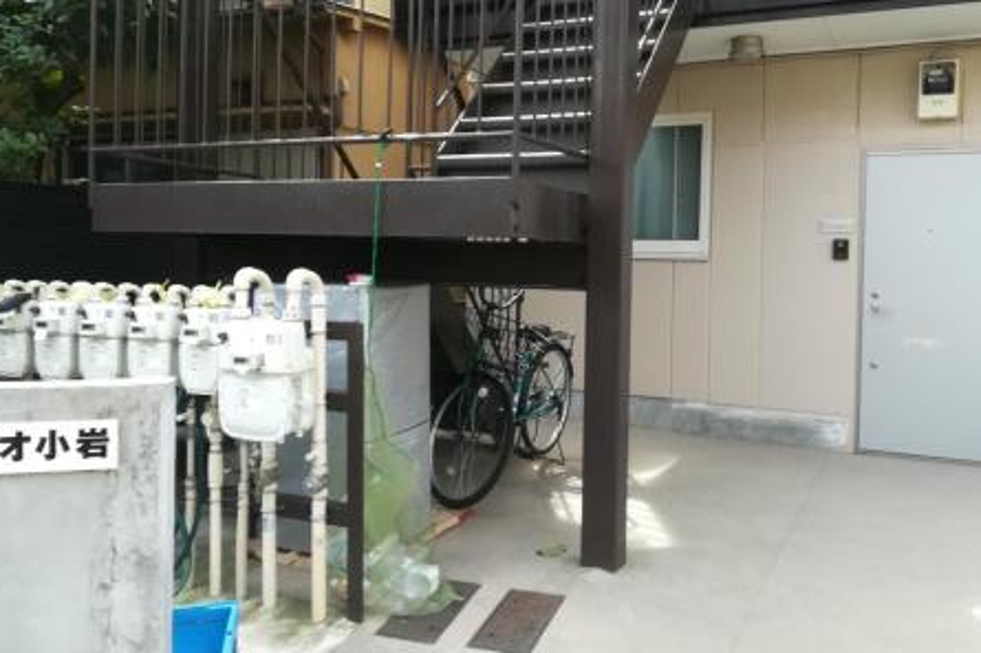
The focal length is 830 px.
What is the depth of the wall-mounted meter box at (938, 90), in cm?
525.8
